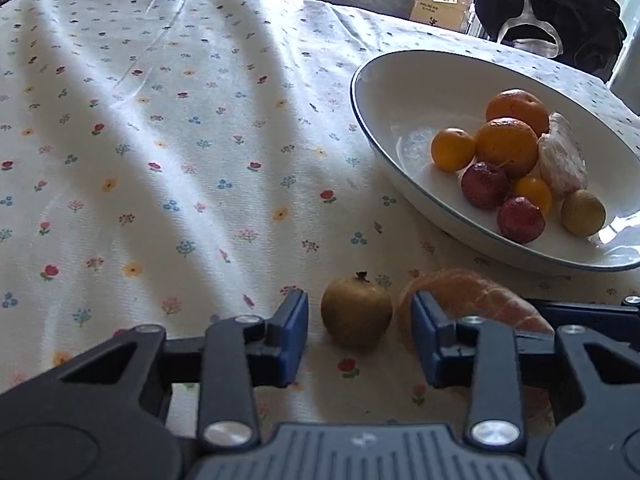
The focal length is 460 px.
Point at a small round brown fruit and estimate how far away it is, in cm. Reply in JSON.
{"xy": [354, 307], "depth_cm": 15.5}
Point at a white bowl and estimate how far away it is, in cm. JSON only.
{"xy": [405, 96], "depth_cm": 28.9}
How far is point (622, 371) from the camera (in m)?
0.075
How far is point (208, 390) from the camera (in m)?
0.069
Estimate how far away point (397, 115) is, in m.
0.277
